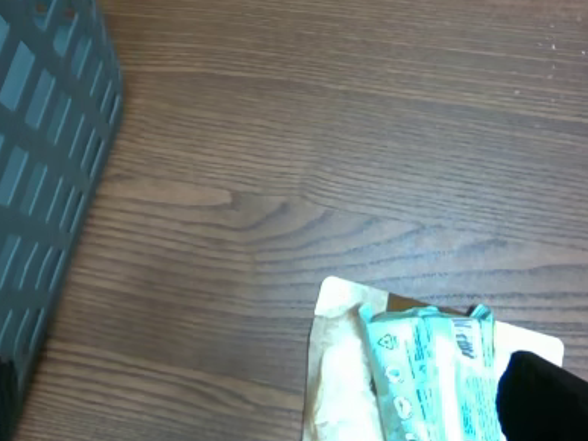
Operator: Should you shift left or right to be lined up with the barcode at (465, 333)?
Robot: Right
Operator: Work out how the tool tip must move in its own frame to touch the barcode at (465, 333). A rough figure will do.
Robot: Right by 5 inches; down by 5 inches; forward by 6 inches
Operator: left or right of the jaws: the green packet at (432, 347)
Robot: Right
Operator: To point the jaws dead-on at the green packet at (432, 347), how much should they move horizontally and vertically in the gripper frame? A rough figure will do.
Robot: Right by 4 inches; down by 5 inches
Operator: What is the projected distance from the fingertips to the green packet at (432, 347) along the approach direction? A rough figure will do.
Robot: 6 inches
